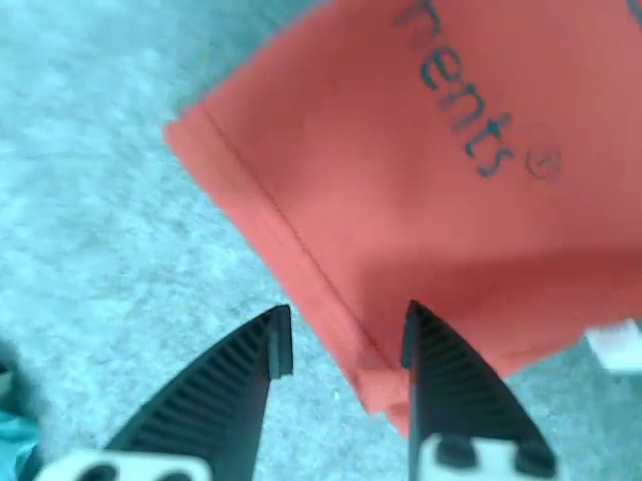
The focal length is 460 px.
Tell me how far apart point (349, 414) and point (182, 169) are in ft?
0.389

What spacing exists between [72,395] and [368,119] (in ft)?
0.531

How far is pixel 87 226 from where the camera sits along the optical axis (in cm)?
15.9

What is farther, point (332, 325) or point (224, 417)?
point (332, 325)

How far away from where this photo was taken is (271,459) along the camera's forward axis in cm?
20.0

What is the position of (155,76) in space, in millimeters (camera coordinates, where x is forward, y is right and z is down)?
(141, -48, -49)

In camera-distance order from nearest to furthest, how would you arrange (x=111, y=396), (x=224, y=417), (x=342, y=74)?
(x=224, y=417), (x=342, y=74), (x=111, y=396)

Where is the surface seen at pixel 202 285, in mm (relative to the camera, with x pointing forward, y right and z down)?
(168, -40, 18)

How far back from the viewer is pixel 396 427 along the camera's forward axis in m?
0.191

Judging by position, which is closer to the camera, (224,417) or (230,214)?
(224,417)

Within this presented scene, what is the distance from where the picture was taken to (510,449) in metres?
0.076

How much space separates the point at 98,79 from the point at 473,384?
13.5 centimetres

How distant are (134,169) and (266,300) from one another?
0.065 meters

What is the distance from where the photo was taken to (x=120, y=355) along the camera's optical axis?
0.181 m

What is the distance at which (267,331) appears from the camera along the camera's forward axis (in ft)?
0.392

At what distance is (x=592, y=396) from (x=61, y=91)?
0.222 metres

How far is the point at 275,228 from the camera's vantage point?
0.157 meters

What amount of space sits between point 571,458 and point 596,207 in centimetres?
11.6

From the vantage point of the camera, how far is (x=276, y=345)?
121 millimetres

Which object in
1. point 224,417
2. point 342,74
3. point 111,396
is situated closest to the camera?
point 224,417

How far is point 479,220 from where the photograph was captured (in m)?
0.154

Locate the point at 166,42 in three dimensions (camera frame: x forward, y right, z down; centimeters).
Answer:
(13.7, -4.4, -5.8)
